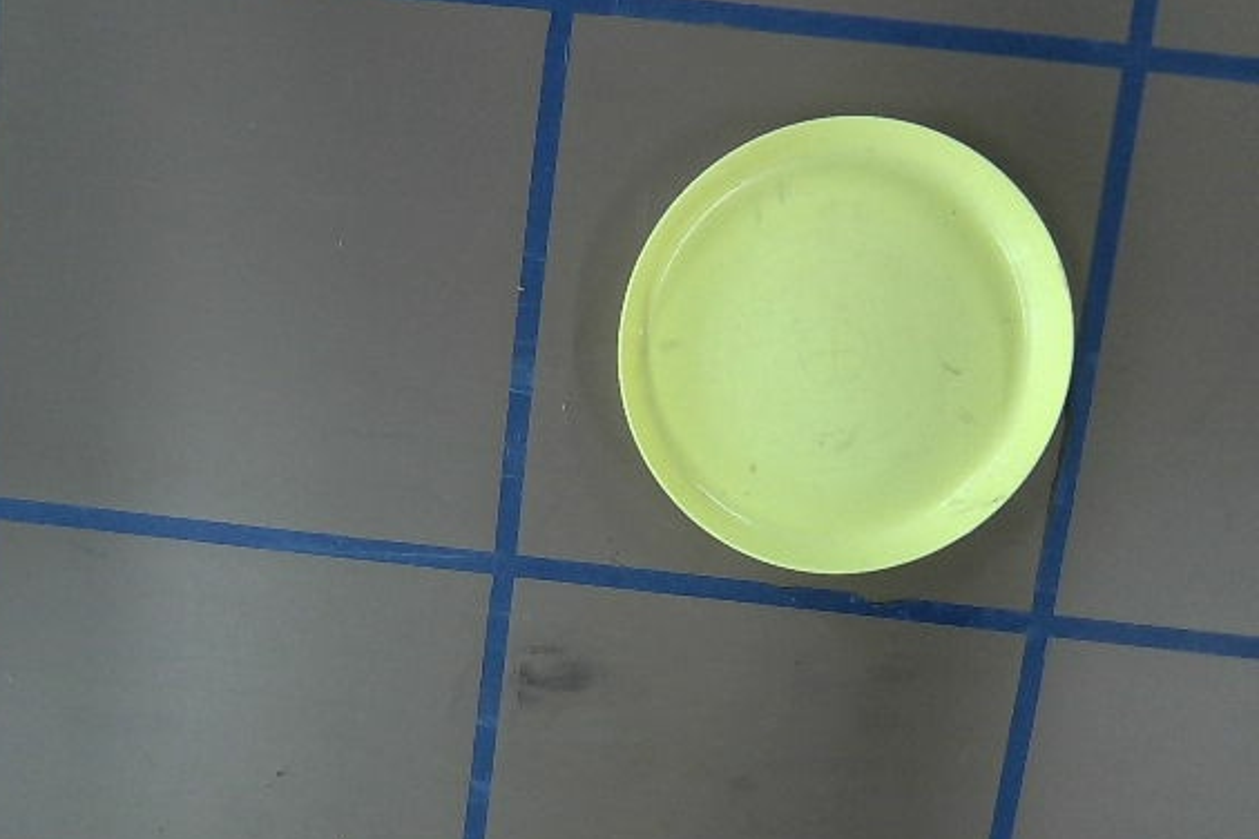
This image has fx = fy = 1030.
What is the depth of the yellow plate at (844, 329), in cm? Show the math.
Actual span ≈ 18.5 cm
Edge pixels: (682, 508), (1009, 181)
Span in the image = √((1009 − 682)² + (508 − 181)²) = 462 px
Depth = focal length × actual span ÷ span in the image = 1030 × 18.5 ÷ 462 = 41.2 cm
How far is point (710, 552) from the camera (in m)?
0.455
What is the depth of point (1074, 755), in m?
0.463
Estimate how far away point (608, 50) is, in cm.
42.6
